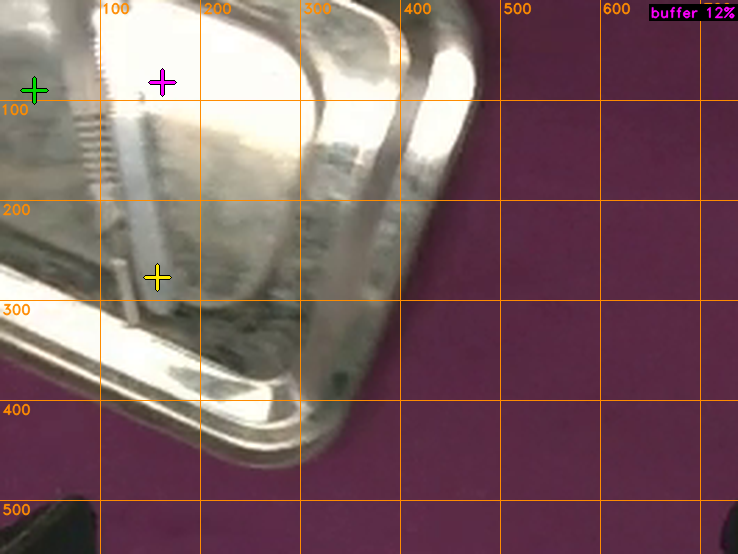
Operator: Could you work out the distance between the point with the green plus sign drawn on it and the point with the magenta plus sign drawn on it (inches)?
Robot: About 1.6 inches
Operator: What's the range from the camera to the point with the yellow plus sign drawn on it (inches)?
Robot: About 13.3 inches
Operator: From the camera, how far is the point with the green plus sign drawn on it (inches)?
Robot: About 13.0 inches
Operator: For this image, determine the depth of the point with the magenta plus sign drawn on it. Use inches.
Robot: About 12.5 inches
